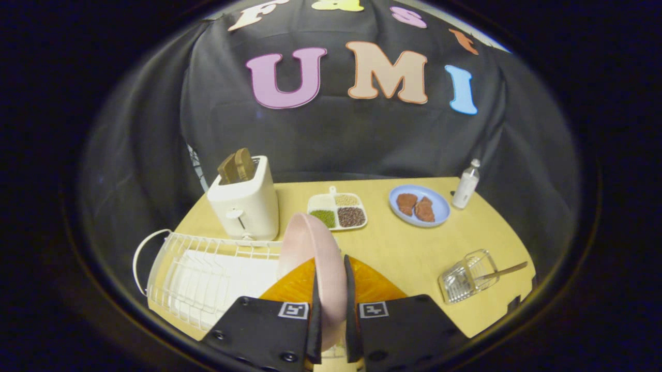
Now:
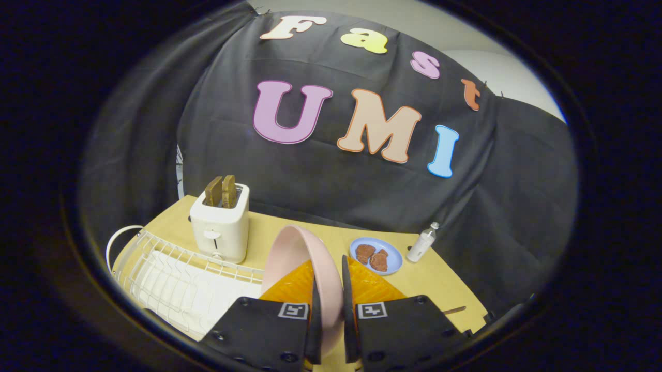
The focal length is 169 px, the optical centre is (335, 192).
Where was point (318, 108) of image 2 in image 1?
[316, 66]
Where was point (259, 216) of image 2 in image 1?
[286, 185]
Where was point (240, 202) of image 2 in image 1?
[258, 173]
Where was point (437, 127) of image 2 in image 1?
[447, 67]
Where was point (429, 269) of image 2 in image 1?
[478, 218]
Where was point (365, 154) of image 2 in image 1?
[381, 99]
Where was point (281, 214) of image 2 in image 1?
[310, 178]
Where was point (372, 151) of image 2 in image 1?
[388, 94]
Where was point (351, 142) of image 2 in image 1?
[363, 90]
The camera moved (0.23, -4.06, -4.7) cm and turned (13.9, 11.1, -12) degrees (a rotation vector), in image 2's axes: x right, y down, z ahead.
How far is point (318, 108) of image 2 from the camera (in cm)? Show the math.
Match in image 1: (316, 66)
Lens distortion: too large to triangulate
Depth: about 61.4 cm
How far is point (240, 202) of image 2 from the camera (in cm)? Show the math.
Match in image 1: (258, 173)
Lens distortion: too large to triangulate
Depth: about 36.6 cm
